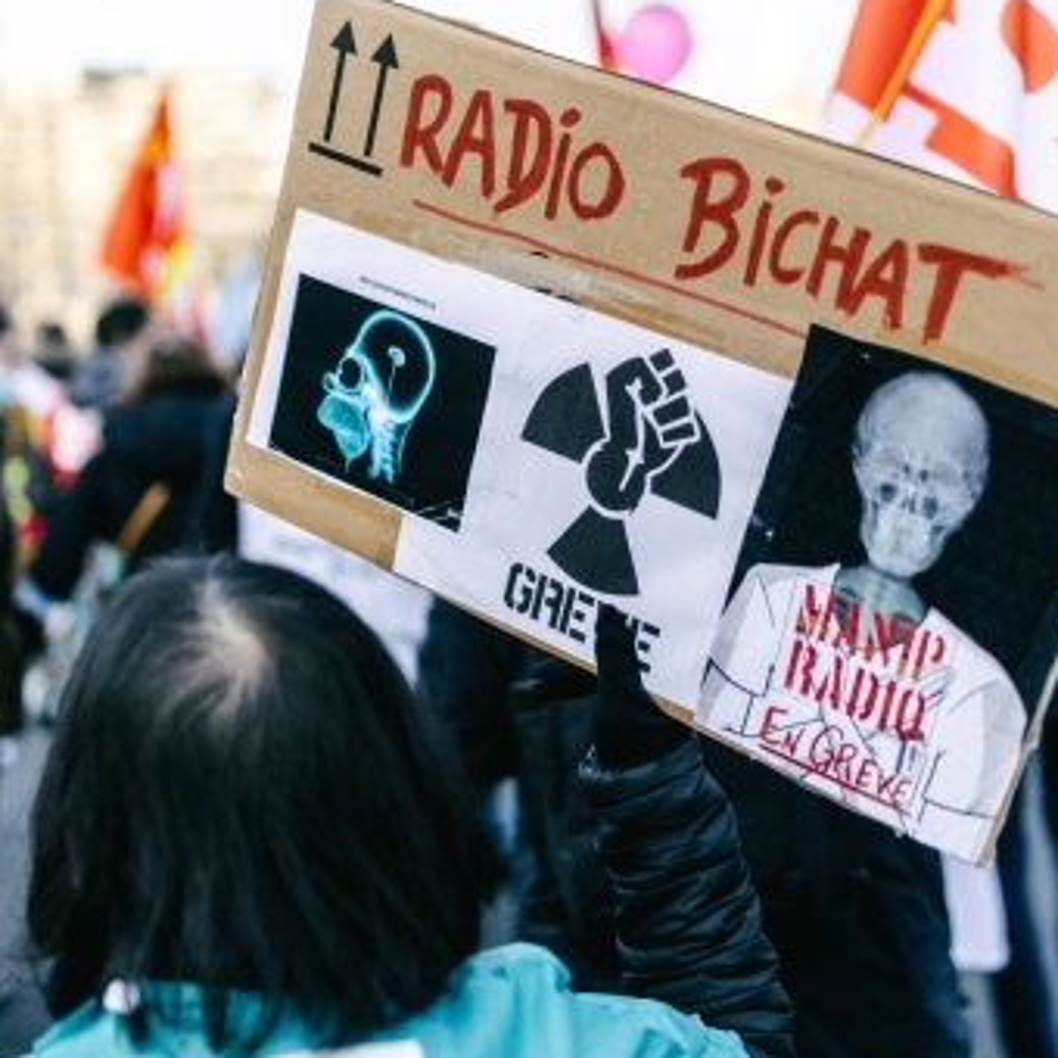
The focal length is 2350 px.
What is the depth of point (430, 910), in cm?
160.6
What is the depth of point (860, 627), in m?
1.724
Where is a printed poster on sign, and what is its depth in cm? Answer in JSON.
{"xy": [521, 443], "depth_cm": 182.7}
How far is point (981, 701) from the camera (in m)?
1.690
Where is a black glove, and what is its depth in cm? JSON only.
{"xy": [614, 695], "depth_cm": 175.2}
